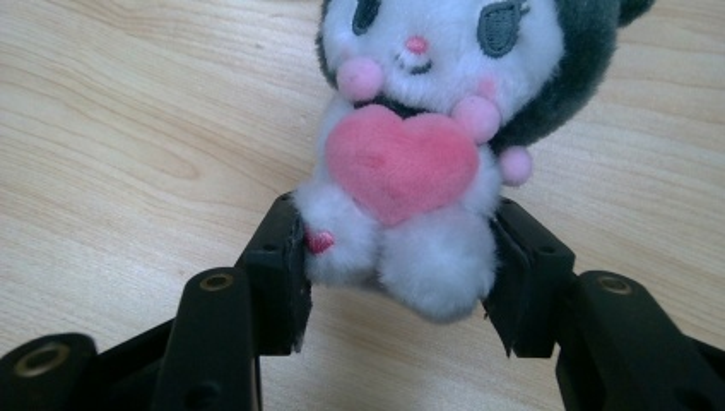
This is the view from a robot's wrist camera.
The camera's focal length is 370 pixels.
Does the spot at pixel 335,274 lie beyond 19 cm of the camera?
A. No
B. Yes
A
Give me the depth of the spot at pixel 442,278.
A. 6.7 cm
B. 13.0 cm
A
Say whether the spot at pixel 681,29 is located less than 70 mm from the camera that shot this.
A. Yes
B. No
B
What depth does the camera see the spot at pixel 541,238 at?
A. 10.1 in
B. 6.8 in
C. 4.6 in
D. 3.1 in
D
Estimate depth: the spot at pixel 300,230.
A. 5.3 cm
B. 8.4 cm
B
